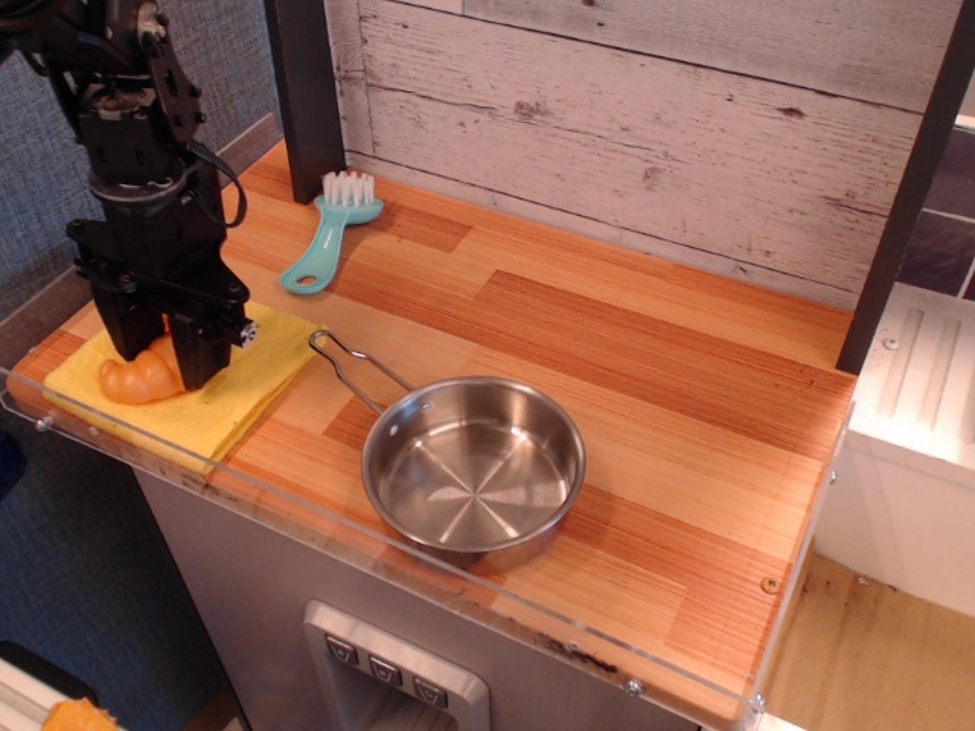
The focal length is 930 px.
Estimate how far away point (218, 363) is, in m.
0.462
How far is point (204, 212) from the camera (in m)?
0.425
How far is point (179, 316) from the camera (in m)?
0.421
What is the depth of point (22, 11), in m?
0.283
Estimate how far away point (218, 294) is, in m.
0.410
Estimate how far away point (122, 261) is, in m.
0.421
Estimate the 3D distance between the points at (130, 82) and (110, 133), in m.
0.027
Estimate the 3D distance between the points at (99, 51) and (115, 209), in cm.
9.0
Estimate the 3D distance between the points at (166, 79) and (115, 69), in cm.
2.1
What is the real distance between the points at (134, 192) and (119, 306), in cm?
8.2
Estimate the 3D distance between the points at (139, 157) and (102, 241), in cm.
7.1
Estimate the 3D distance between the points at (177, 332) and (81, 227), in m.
0.072
